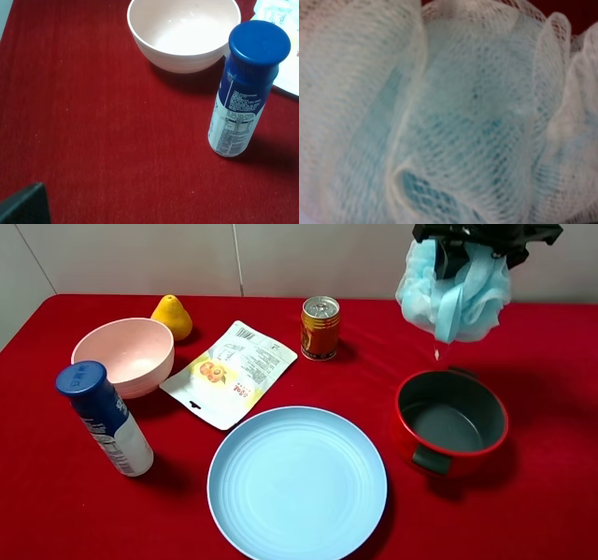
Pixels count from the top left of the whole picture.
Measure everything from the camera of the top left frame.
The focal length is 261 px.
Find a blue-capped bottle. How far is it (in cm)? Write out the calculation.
Location: (247, 94)
Opposite edges: (221, 78), (267, 98)
Apparent span = √((267 − 221)² + (98 − 78)²) = 50 px
True span ≈ 4.8 cm
Depth = focal length × true span ÷ apparent span = 261 × 4.8 ÷ 50 = 25.1 cm
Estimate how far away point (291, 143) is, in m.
0.349
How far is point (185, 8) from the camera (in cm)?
44.7
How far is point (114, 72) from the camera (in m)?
0.427
